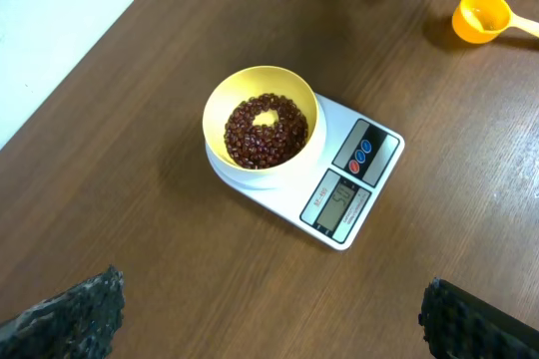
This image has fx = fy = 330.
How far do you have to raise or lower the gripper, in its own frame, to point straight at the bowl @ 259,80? Up by 1.3cm.
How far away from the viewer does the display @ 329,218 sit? 35.4cm.
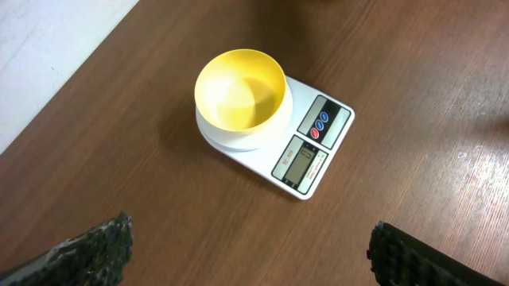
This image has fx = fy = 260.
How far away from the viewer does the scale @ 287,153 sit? 36.1cm.
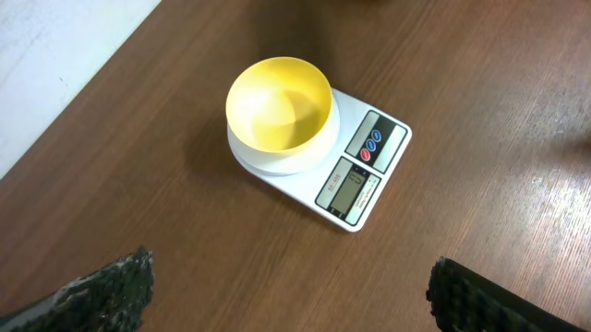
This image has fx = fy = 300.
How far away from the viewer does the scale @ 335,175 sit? 36.2cm.
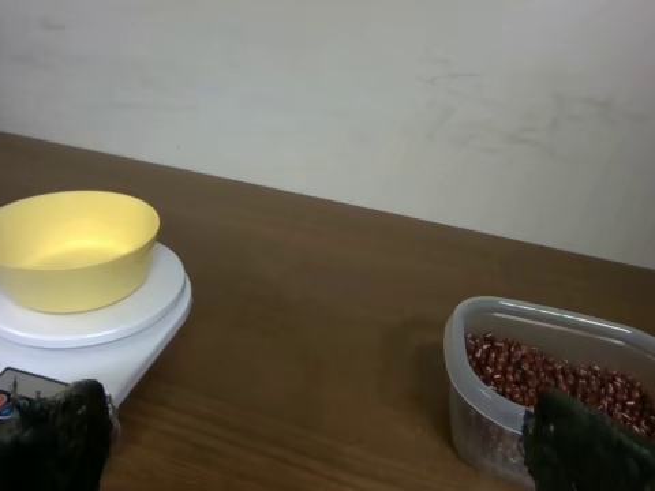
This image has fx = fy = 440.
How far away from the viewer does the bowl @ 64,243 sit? 36.3cm.
